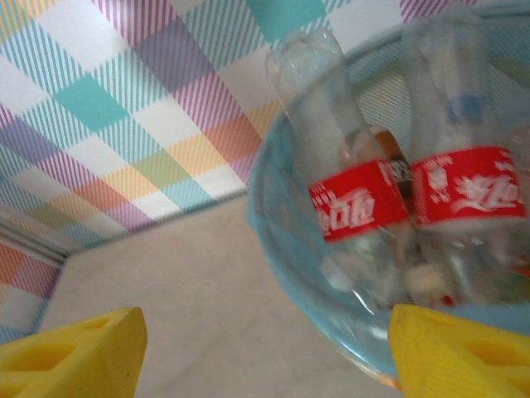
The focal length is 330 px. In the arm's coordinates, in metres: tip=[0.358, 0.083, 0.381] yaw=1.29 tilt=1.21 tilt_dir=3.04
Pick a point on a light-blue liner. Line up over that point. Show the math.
Light-blue liner: pixel (272, 241)
Spot straight below the gripper: below the image
Offset right in the image ~ -0.036 m
Offset up in the image ~ 0.089 m
Image right, in the arm's axes = (cos(yaw), sin(yaw)) = (cos(1.29), sin(1.29)) = (0.277, 0.961)
Image up, in the arm's axes = (-sin(yaw), cos(yaw)) = (-0.961, 0.277)
Move = offset right * image right + offset up * image up = -0.036 * (0.277, 0.961) + 0.089 * (-0.961, 0.277) = (-0.096, -0.010) m
New position = tip + move = (0.358, 0.083) + (-0.096, -0.010) = (0.262, 0.073) m
Length of the move = sqrt((-0.096)**2 + (-0.010)**2) = 0.097 m
Lined up already (within 0.02 m)? 0.097 >= 0.02, so no
